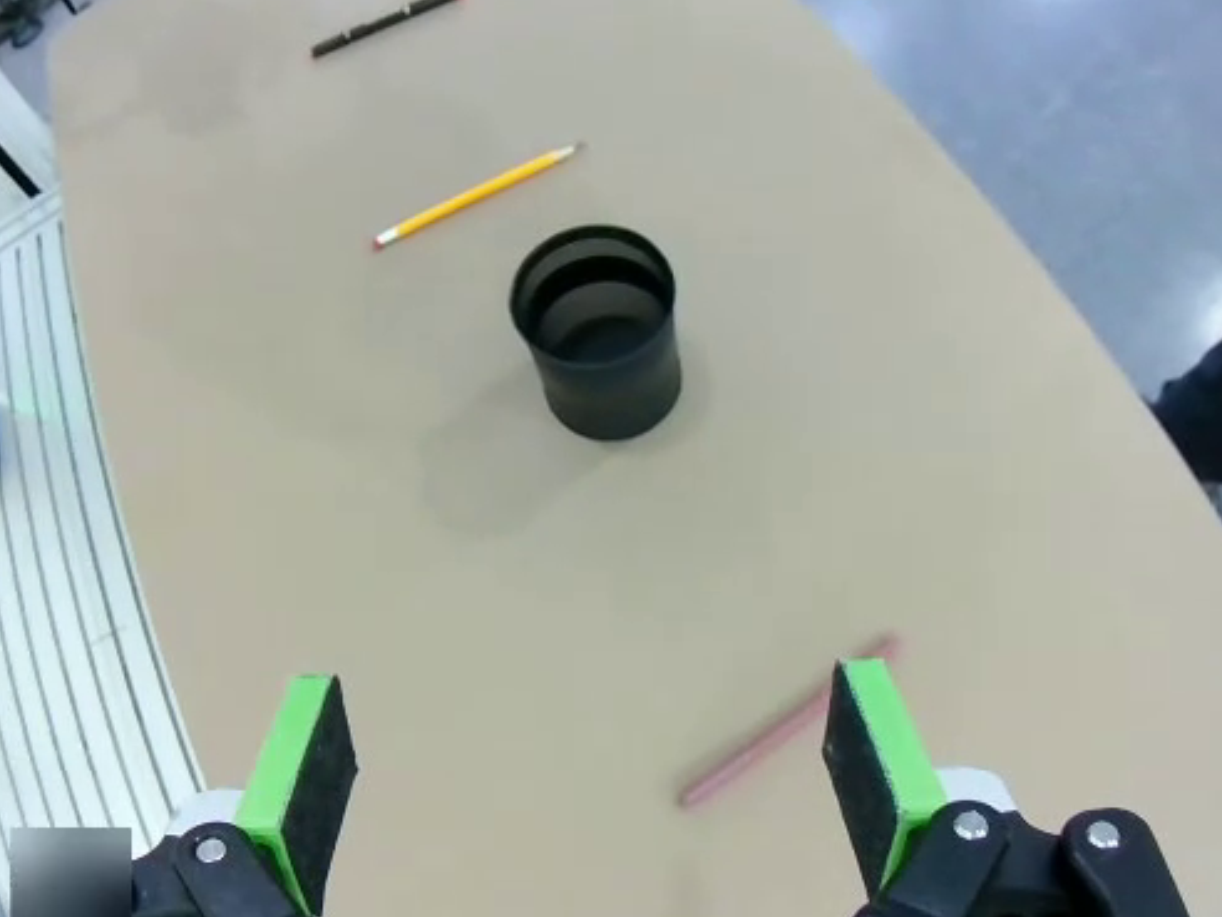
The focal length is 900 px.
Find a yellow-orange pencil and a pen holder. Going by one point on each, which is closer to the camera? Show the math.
Yellow-orange pencil: pixel (527, 170), depth ≈ 59.6 cm
Pen holder: pixel (592, 289), depth ≈ 49.1 cm
Compare the depths: 49.1 < 59.6
Answer: pen holder
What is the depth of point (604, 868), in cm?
43.1
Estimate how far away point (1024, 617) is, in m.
0.445
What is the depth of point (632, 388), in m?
0.461
